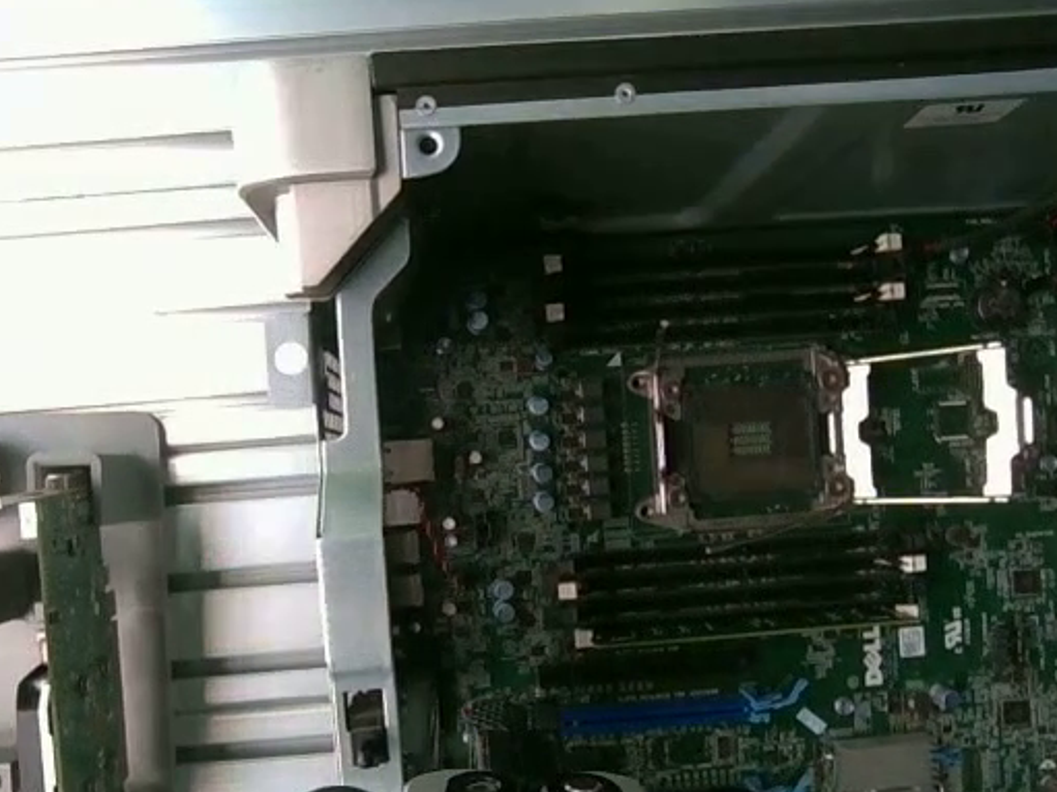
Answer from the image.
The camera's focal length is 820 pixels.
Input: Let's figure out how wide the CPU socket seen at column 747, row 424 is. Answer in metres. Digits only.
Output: 0.081
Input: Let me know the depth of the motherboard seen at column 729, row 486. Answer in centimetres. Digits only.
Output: 35.2
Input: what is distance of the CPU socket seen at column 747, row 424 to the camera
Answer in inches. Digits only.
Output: 13.9
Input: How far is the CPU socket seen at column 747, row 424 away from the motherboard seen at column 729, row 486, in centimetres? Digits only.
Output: 2.8
